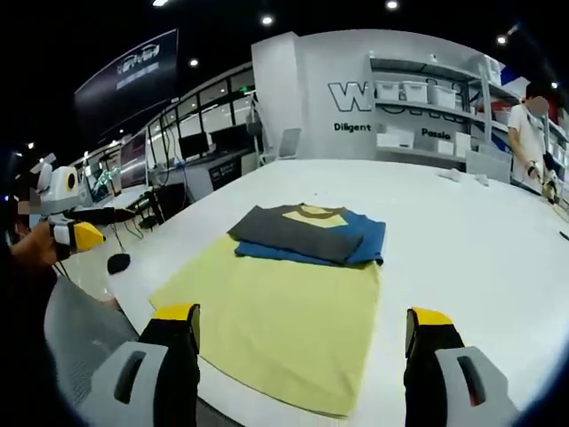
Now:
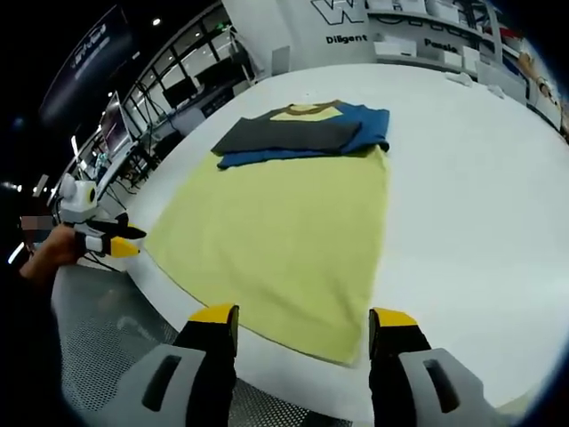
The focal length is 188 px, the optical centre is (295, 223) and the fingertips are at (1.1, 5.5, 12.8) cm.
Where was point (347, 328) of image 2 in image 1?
[345, 395]
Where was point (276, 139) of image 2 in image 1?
[291, 240]
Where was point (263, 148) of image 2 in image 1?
[279, 246]
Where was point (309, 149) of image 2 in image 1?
[319, 257]
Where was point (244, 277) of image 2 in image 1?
[262, 355]
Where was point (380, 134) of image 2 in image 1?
[377, 250]
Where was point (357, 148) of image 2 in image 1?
[358, 262]
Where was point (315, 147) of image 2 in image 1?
[324, 256]
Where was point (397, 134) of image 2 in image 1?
[391, 243]
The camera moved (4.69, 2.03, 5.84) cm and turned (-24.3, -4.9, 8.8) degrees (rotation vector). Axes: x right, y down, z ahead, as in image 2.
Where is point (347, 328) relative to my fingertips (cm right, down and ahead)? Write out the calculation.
Same point in image 1: (345, 395)
Lens distortion: too large to triangulate
Depth by eye ≈ 12.2 cm
Right of the camera ≈ 3.9 cm
Down from the camera ≈ 7.9 cm
From the fingertips = (right, down, depth) − fingertips = (3.9, 7.9, 12.2) − (1.1, 5.5, 12.8) = (2.8, 2.4, -0.6) cm
If I closed now, would that point be between the fingertips? no
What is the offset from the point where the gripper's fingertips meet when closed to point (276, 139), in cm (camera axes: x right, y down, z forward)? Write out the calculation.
Same point in image 1: (291, 240)
Lens distortion: small
Without the rotation = (291, 240) rotated by (24.3, 4.9, -8.8) degrees = (304, 157)
Disparity in x = 304 − 276 = 28 px
Pixels from centre = 304 − 295 = 9 px
Depth = (focal length × move right − pixels from centre × move ahead) / disparity = (188 × 4.69 − 9 × 5.84) / 28 = (881.72 − 52.56) / 28 = 829.16 / 28 = 29.6 cm
Right of the camera ≈ -3.2 cm
Down from the camera ≈ -14.3 cm
From the fingertips = (right, down, depth) − fingertips = (-3.2, -14.3, 29.6) − (1.1, 5.5, 12.8) = (-4.3, -19.8, 16.8) cm
If I closed now, would that point be between the fingertips? no
